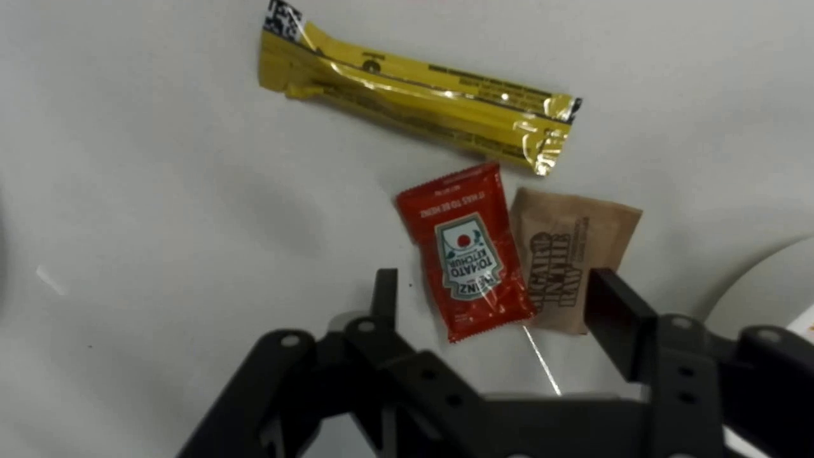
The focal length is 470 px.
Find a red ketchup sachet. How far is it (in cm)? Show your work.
Position in the image: (467, 255)
Endpoints: (422, 268), (512, 238)
Size in the image = √((512 − 422)² + (268 − 238)²) = 95 px
Physical size ≈ 3.6 cm
Depth = focal length × physical size ÷ size in the image = 470 × 3.6 ÷ 95 = 17.8 cm
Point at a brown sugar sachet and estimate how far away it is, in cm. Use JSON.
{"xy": [566, 255], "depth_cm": 18.8}
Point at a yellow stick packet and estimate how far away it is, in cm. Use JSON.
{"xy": [420, 95], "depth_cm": 14.9}
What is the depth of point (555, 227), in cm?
18.3
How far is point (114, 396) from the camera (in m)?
0.202
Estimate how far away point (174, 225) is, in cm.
17.2
